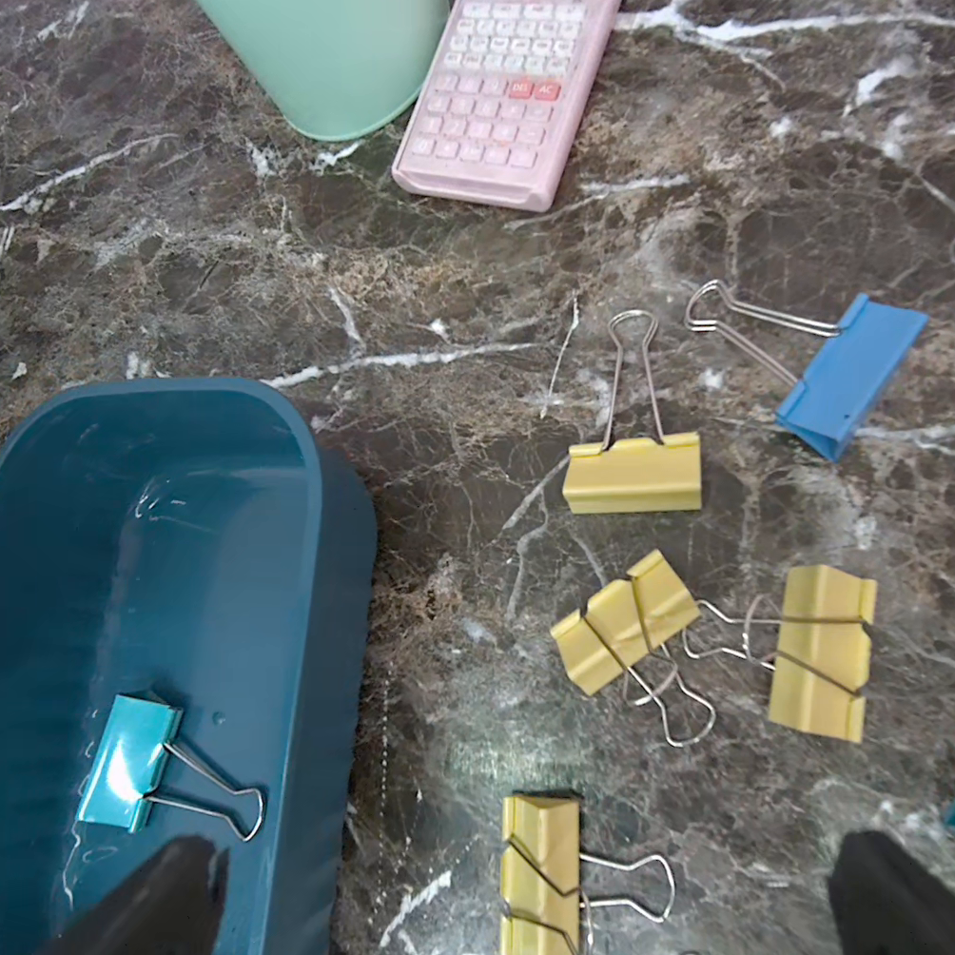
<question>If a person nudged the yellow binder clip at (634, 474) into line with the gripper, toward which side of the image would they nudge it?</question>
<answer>left</answer>
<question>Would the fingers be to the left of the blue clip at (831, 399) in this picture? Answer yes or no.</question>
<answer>yes</answer>
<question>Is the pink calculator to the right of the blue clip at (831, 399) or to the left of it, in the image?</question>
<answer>left</answer>
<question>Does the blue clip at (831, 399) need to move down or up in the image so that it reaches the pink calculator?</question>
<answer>up</answer>
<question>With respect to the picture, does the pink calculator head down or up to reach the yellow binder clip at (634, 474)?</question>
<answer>down</answer>
